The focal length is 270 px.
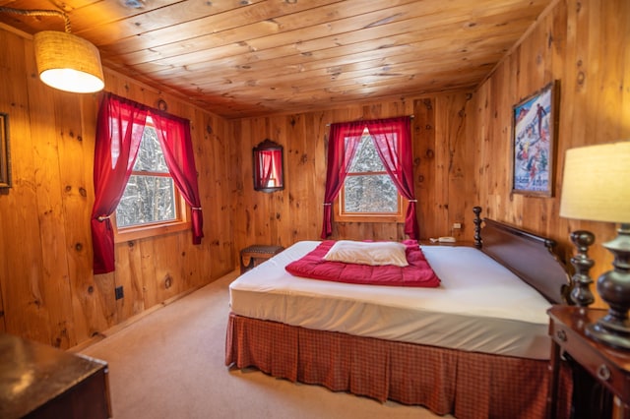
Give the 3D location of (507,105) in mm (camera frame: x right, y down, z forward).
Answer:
(1746, -942, 2406)

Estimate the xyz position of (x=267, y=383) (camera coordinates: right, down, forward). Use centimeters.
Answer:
(-33, 120, 183)

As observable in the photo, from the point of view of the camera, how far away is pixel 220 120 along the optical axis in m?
4.06

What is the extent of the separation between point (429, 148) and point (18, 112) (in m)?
3.91

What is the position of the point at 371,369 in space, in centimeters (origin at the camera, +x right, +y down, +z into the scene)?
(35, 99, 164)

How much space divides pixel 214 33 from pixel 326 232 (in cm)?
263

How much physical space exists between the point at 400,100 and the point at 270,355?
328 centimetres

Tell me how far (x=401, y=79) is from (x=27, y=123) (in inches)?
128

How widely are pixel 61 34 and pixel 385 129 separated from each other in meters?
3.10

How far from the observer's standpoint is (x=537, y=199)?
189cm

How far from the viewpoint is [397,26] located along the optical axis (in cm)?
191

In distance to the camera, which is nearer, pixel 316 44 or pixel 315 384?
pixel 315 384

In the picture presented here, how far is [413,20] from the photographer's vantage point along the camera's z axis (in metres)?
1.85

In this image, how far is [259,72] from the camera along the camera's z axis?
262 centimetres

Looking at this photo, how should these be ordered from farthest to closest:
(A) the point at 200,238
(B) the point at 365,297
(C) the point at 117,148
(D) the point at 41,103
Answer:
(A) the point at 200,238 > (C) the point at 117,148 > (D) the point at 41,103 > (B) the point at 365,297

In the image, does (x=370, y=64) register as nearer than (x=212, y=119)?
Yes

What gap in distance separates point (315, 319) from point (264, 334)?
420mm

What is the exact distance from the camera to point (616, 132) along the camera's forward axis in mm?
1247

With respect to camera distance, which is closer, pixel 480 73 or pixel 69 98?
pixel 69 98

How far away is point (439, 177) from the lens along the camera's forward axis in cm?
344

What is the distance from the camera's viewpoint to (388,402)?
5.35 ft

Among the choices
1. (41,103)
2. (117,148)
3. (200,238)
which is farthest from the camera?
(200,238)

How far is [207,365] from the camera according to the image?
6.60ft
